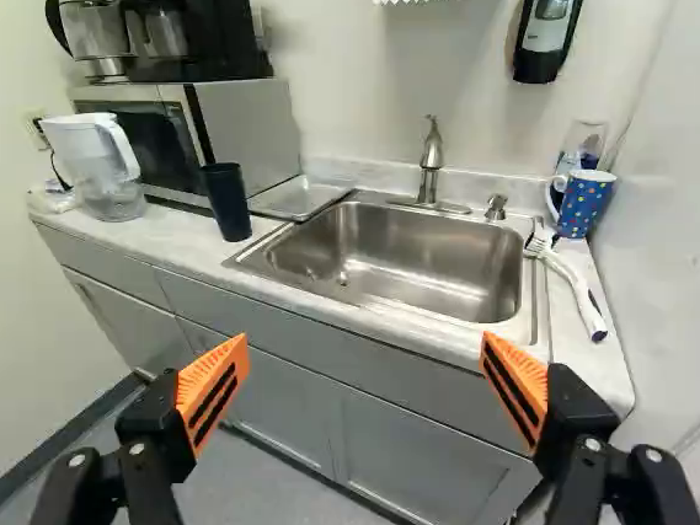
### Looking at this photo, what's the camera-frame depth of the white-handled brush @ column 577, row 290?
47.8cm.

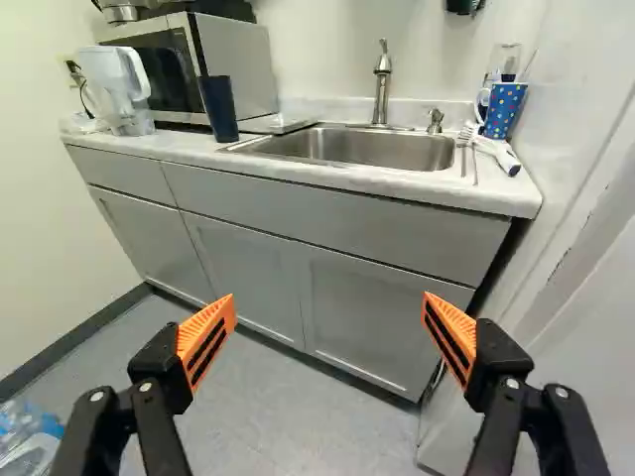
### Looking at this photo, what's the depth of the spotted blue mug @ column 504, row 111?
63.6cm.

